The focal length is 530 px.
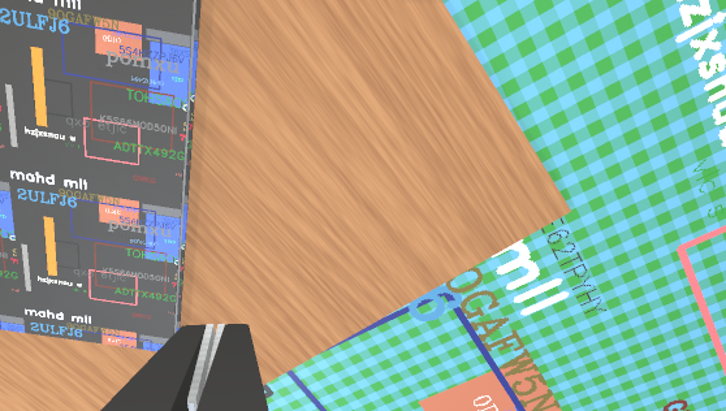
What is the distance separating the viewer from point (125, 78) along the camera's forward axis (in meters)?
0.181

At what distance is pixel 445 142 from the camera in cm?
21.3

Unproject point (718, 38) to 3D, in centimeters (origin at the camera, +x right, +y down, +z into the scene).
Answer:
(12.8, -6.1, 20.5)

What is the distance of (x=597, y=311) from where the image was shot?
10.25 inches

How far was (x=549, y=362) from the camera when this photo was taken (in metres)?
0.274

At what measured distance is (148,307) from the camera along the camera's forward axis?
226mm

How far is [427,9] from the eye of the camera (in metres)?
0.190

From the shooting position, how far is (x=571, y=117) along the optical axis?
21.5 cm

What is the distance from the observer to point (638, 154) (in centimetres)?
22.4

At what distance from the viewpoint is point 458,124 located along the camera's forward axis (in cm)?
21.0
